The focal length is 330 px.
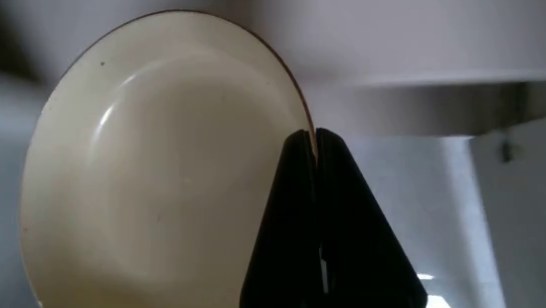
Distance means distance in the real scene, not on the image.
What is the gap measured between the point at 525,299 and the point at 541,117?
23.3 cm

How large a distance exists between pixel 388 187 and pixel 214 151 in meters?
0.47

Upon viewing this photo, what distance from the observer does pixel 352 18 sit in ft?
0.78

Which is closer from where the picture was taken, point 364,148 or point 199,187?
point 199,187

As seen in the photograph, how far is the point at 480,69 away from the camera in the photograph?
0.690 ft

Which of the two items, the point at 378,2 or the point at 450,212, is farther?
the point at 450,212

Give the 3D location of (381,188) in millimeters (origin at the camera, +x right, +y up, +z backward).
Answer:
(202, -65, -598)

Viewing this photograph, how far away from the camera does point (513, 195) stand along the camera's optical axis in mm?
364

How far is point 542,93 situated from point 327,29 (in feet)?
0.77

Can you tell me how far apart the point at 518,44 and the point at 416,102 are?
0.933 ft

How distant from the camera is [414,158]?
58.8 centimetres

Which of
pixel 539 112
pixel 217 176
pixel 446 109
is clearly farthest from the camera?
pixel 446 109

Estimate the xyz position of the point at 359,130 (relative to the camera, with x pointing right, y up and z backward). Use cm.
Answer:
(13.7, 3.8, -50.7)

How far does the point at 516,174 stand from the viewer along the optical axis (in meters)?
0.35

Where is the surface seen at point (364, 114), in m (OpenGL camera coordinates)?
(0.144, 0.063, -0.505)

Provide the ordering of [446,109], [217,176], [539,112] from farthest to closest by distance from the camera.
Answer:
[446,109] → [539,112] → [217,176]

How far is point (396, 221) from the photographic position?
0.58 m

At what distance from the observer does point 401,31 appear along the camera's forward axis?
22.6 centimetres

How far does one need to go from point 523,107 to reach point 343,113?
0.782ft

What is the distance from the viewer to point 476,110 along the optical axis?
43.6cm

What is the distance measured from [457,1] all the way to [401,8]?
38 mm

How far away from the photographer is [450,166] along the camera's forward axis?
1.878 feet

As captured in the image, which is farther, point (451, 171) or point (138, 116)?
point (451, 171)
